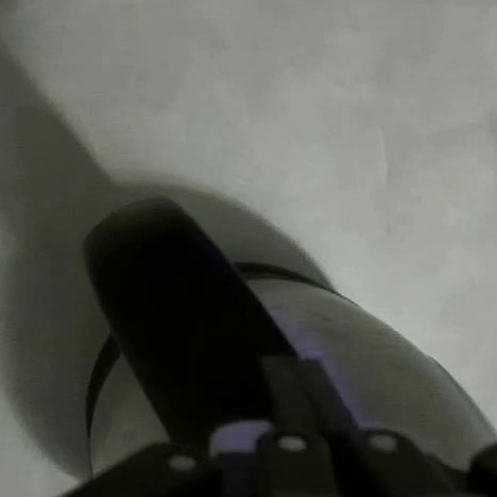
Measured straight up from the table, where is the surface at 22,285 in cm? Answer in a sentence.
It's 0.0 centimetres up.
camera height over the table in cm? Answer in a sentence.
It's 38.4 centimetres up.
